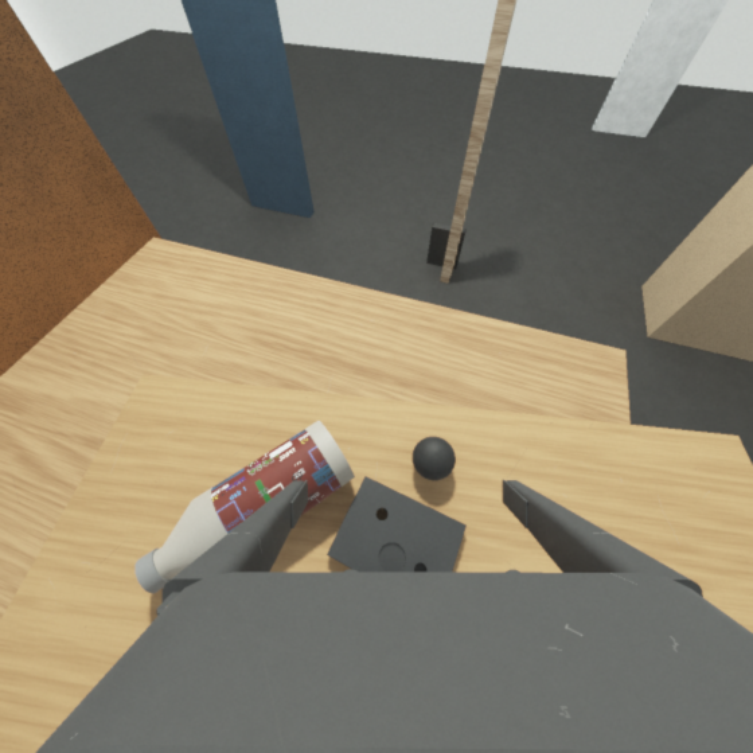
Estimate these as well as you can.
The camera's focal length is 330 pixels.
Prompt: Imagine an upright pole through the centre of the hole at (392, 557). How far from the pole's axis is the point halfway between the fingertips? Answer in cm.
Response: 2

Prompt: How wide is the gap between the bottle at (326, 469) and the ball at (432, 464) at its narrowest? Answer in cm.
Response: 6

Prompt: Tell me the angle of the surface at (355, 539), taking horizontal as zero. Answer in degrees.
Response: 0

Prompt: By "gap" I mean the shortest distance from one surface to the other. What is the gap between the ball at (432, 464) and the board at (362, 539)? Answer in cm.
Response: 2

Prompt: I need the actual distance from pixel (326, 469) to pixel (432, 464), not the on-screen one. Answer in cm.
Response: 10

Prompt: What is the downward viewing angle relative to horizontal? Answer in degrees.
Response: 59

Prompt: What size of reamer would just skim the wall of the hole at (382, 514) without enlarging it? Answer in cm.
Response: 1

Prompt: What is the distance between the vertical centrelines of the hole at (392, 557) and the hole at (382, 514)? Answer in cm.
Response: 4

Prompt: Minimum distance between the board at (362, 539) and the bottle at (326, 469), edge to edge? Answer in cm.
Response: 1

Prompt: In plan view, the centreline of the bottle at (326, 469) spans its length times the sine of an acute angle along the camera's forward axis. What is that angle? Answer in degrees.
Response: 36

